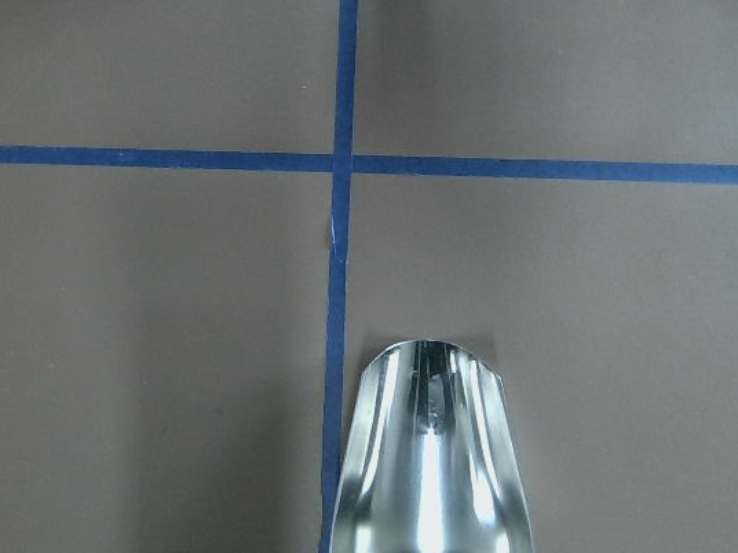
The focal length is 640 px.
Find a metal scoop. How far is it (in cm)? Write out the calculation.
Pixel: (431, 483)
Endpoints: (347, 446), (512, 446)
Size in pixels = 512 - 347 = 165 px
True size: about 8.3 cm
Distance from the camera = focal length * true size / size in pixels = 640 * 8.3 / 165 = 32.2 cm
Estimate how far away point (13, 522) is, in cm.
35.3
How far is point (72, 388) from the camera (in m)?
0.352
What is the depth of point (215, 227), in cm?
34.9
